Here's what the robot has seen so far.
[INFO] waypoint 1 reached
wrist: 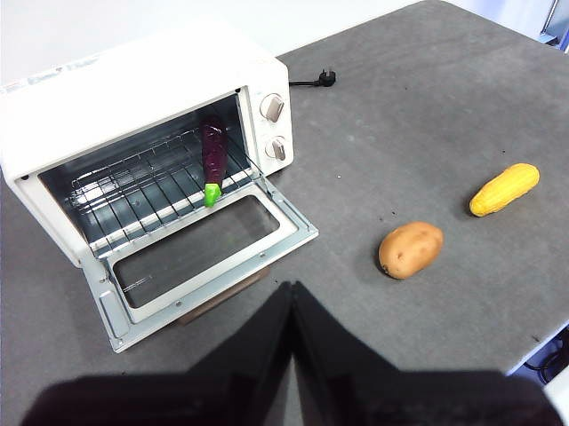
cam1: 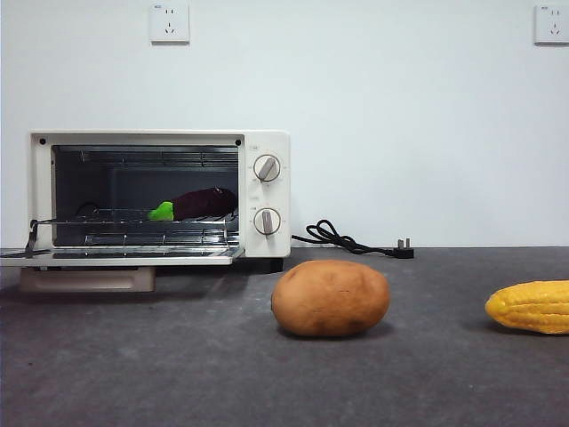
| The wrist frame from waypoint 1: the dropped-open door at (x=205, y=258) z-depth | 594 mm |
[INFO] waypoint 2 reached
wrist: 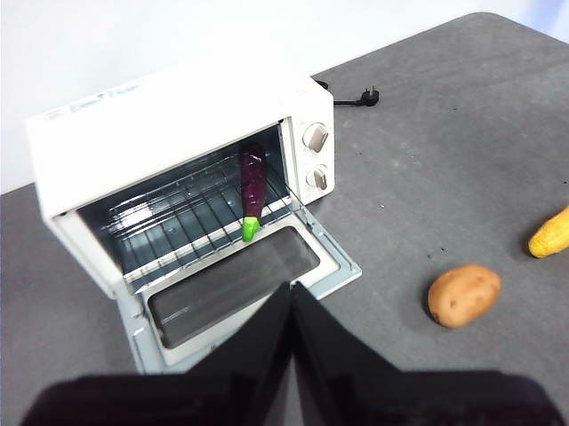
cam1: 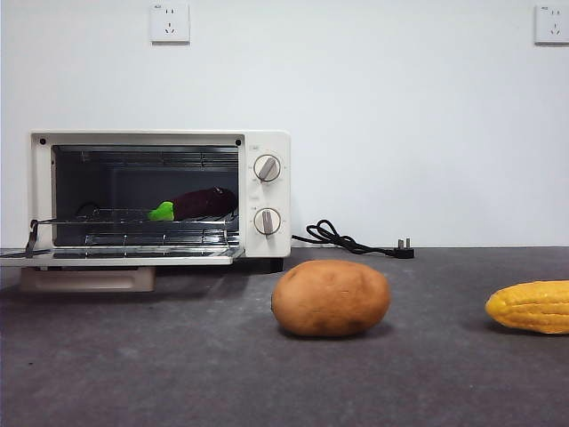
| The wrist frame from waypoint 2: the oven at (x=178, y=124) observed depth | 494 mm |
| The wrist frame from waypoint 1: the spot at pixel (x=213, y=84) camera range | 512 mm |
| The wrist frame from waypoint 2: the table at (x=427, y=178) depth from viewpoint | 678 mm |
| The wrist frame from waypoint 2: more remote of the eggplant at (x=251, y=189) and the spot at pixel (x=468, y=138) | The spot at pixel (x=468, y=138) |
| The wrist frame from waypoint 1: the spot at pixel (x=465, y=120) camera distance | 761 mm |
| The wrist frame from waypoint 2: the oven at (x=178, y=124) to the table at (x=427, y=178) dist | 412 mm |
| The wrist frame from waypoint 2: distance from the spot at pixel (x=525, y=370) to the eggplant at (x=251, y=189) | 393 mm |
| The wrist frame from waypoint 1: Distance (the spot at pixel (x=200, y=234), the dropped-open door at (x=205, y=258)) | 45 mm |
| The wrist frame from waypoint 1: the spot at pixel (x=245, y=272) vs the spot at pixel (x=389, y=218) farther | The spot at pixel (x=389, y=218) |
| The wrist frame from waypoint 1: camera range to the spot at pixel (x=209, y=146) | 573 mm |
